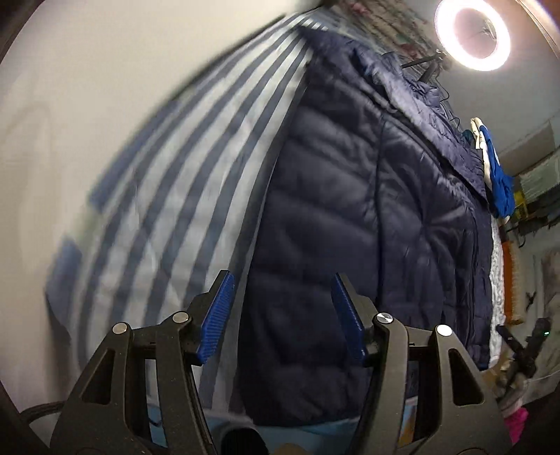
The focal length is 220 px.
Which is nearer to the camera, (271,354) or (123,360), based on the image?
(123,360)

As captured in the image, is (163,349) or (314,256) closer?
(163,349)

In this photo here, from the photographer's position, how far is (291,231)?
0.178 m

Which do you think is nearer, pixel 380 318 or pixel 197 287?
pixel 380 318

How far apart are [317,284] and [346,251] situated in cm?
4.1

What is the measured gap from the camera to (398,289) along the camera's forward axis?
0.641 ft

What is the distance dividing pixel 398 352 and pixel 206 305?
7.6 centimetres

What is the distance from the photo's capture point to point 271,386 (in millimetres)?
133

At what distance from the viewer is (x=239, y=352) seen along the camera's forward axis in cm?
14.6

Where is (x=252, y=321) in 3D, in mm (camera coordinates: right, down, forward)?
(-22, 73, 152)

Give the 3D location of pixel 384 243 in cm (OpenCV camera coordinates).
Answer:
(10.5, 1.8, 20.2)

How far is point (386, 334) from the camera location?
6.1cm

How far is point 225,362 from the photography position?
0.140m

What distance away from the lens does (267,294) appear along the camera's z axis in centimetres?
15.9

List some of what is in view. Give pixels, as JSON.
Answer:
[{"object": "ring light", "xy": [473, 35]}]

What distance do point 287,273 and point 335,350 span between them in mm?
79

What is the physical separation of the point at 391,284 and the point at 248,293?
0.142m

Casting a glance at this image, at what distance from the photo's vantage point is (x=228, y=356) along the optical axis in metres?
0.143
